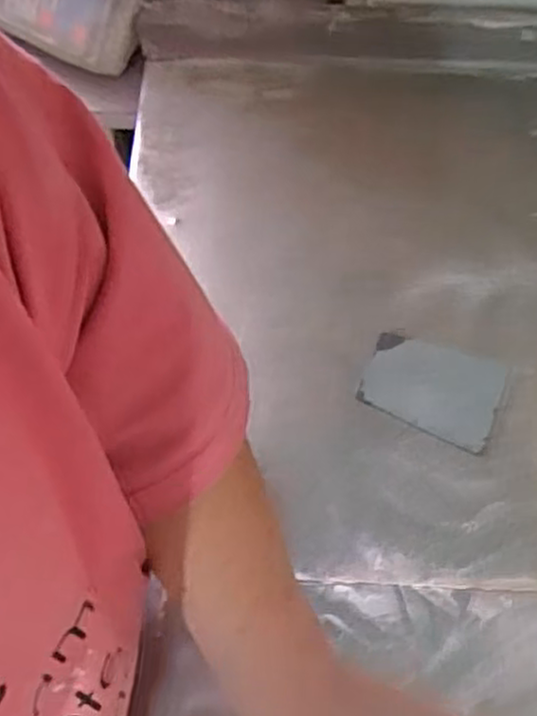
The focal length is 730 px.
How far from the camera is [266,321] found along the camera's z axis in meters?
0.573

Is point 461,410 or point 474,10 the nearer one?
point 461,410

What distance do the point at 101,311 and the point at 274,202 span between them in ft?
1.215

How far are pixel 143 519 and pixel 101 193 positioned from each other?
139 millimetres

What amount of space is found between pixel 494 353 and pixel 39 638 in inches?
16.26

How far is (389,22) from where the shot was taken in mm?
659

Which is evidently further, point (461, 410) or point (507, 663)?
point (461, 410)

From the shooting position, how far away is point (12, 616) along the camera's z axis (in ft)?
0.717

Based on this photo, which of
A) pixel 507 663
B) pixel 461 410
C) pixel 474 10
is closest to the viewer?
pixel 507 663

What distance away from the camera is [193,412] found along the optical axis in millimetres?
318

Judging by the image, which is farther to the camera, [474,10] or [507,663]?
[474,10]

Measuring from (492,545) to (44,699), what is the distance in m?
0.334

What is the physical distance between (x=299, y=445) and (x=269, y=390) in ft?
0.163

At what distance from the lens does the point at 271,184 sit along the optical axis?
2.101 feet

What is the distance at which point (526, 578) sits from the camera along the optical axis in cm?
47.1

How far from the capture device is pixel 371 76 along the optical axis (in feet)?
2.258

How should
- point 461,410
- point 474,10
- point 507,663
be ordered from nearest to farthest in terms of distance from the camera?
point 507,663
point 461,410
point 474,10

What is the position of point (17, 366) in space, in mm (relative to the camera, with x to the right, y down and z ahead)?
(-76, 4, 233)

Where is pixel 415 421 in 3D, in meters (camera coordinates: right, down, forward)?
(0.110, 0.049, 0.531)

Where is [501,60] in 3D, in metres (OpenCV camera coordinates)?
(0.213, -0.266, 0.672)

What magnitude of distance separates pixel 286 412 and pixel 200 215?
7.37 inches

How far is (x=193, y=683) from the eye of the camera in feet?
1.442

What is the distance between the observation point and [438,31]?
65.8 centimetres
